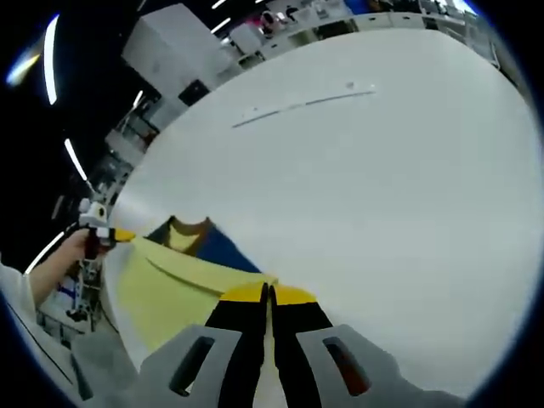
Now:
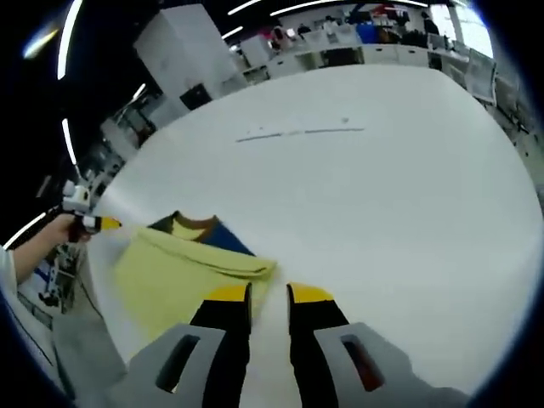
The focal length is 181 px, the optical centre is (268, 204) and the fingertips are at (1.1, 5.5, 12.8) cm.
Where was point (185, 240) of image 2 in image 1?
[177, 251]
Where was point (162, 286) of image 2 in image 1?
[161, 302]
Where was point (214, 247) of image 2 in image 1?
[206, 256]
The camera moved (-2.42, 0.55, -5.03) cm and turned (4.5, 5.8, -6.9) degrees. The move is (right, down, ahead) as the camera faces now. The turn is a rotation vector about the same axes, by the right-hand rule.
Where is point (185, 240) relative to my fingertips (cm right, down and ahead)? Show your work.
Same point in image 1: (177, 251)
Lens distortion: significant, but it mostly cancels in the depth
Corrected for the turn = (177, 251) rotated by (-4.5, -5.8, 6.9) degrees = (144, 256)
Disparity in x = 144 - 185 = -41 px
Pixels from centre = 144 - 268 = -124 px
Depth = (focal length * move right - pixels from centre * move ahead) / disparity = (181 * (-2.42) - (-124) * (-5.03)) / (-41) = (-438.02 - 623.72) / (-41) = -1061.74 / (-41) = 25.9 cm
Right of the camera ~ -13.1 cm
Down from the camera ~ 5.7 cm
From the fingertips = (right, down, depth) - fingertips = (-13.1, 5.7, 25.9) - (1.1, 5.5, 12.8) = (-14.2, 0.2, 13.1) cm
Is that point where the fingertips would close? no
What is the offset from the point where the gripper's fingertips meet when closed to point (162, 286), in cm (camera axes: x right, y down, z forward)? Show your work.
Same point in image 1: (161, 302)
Lens distortion: too large to triangulate
Depth ~ 23.0 cm
Right of the camera ~ -16.9 cm
Down from the camera ~ 13.1 cm
From the fingertips = (right, down, depth) - fingertips = (-16.9, 13.1, 23.0) - (1.1, 5.5, 12.8) = (-18.0, 7.6, 10.2) cm
Is that point where the fingertips would close? no
